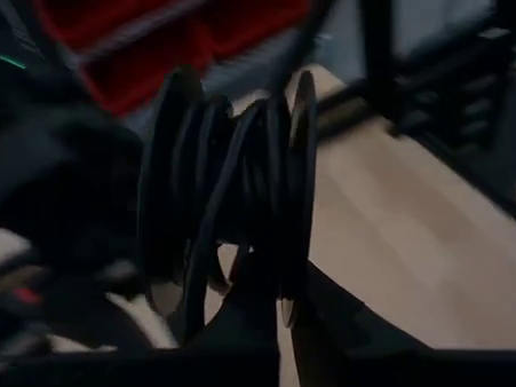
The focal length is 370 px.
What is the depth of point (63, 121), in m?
0.166
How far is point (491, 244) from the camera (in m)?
0.358
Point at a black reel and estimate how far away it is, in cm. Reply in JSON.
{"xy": [228, 165], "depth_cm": 9.5}
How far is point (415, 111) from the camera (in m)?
0.485
